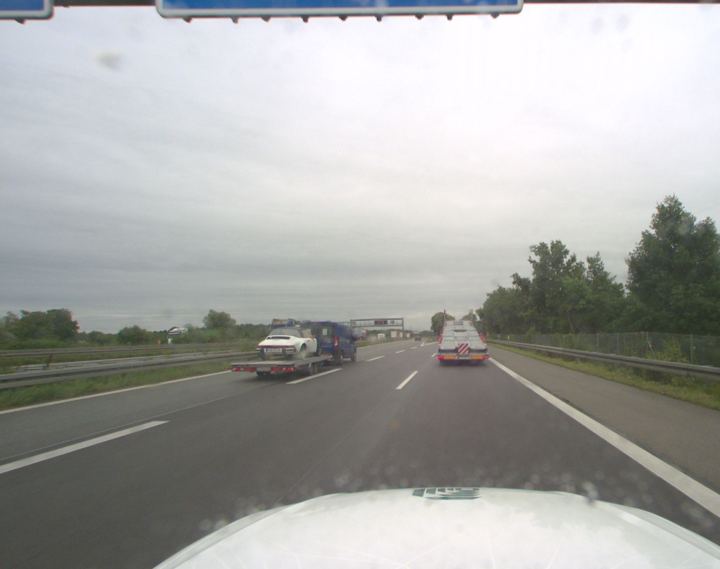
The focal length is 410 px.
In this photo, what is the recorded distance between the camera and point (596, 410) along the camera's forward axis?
22.8 ft

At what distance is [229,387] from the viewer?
13.1 m

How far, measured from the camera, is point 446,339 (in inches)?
875

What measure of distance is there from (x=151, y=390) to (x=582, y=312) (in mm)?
36705

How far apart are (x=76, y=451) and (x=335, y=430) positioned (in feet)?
11.0

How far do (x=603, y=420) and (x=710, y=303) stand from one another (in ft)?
84.5

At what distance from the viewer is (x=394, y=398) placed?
938 centimetres

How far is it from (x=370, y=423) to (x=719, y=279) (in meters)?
30.9

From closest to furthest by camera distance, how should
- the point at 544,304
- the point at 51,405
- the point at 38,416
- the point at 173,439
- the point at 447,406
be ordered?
the point at 173,439 < the point at 447,406 < the point at 38,416 < the point at 51,405 < the point at 544,304

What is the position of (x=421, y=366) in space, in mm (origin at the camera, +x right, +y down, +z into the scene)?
(2970, 3800, 18758)

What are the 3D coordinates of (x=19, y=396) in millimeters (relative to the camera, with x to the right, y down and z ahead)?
(-7494, 2597, 10775)

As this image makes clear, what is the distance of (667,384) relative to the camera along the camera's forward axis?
30.4ft

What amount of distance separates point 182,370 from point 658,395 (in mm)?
16220

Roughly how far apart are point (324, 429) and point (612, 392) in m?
7.21

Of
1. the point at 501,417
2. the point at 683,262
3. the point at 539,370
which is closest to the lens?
the point at 501,417

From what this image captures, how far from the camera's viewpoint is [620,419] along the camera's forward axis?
6158 mm

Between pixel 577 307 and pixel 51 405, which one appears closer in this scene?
pixel 51 405

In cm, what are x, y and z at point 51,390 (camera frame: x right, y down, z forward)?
(-733, 266, 1152)

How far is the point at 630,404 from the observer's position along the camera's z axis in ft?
24.5

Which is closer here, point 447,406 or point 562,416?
point 562,416

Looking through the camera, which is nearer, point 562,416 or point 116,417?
point 562,416

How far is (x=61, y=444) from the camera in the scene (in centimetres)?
640

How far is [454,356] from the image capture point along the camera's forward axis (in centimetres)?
1879
